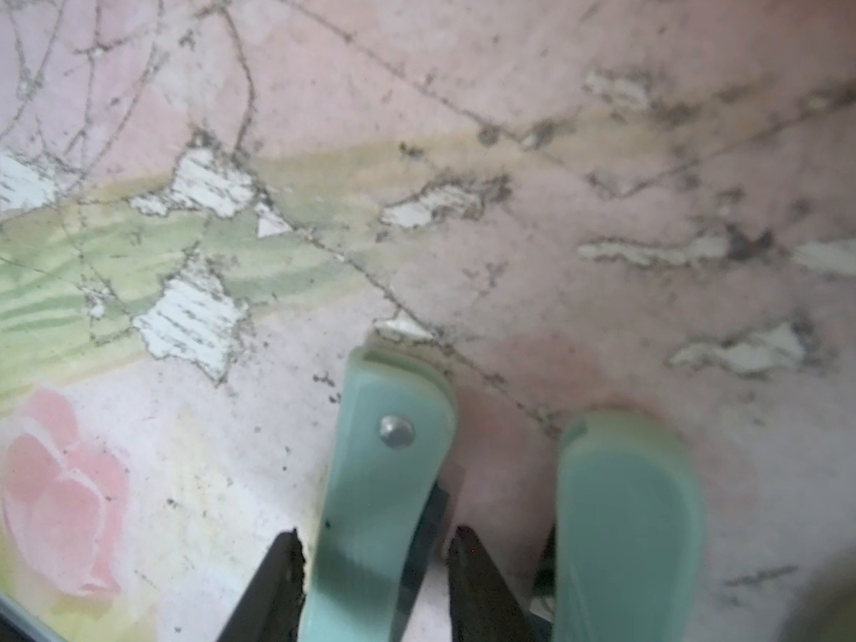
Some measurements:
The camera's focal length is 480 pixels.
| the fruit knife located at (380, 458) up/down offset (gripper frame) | Up: 22 mm |
